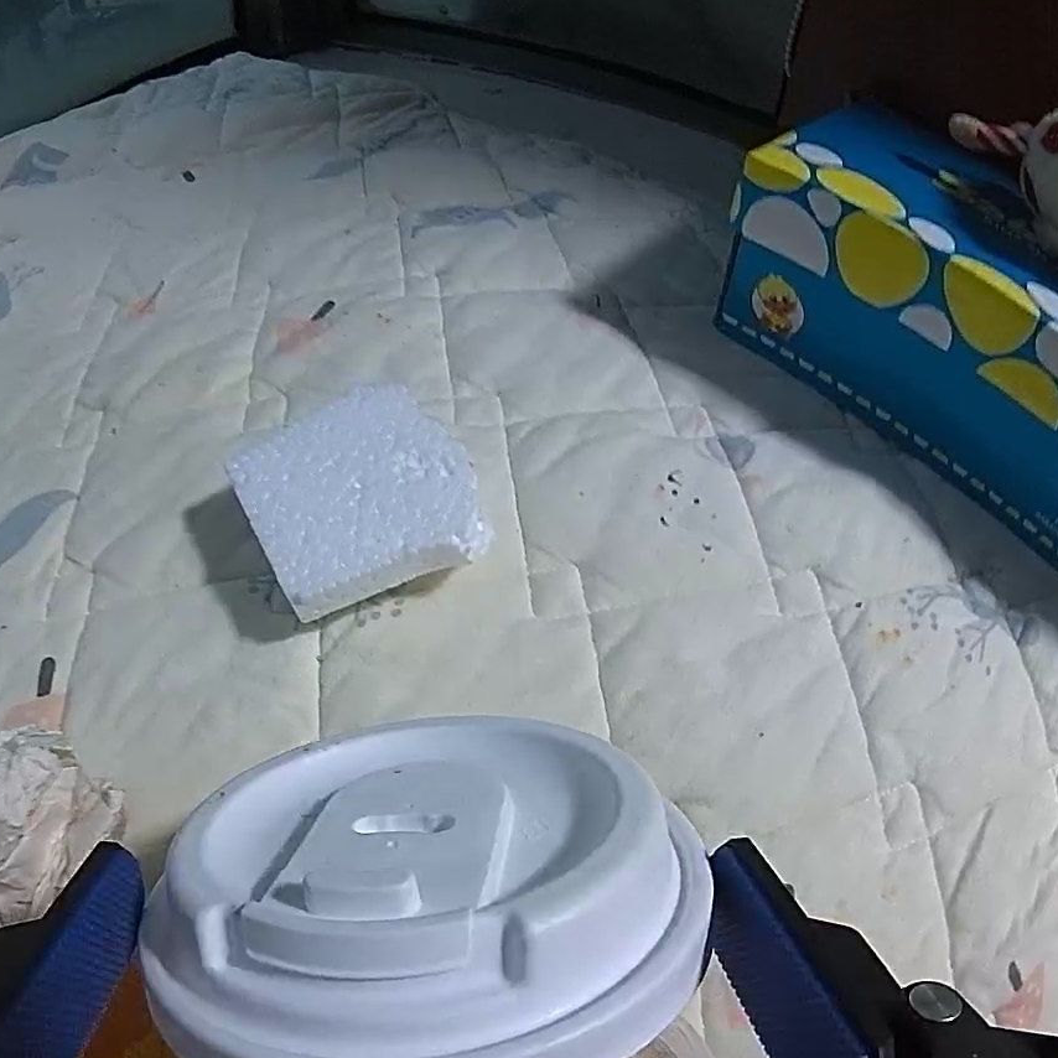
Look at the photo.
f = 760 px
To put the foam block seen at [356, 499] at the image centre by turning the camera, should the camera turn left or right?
left
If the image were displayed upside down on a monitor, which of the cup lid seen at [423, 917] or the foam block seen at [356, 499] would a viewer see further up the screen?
the cup lid
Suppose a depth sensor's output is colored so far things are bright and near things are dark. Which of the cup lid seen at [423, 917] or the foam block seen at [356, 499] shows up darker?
the cup lid
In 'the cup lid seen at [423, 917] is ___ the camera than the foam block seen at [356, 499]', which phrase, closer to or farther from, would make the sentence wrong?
farther from
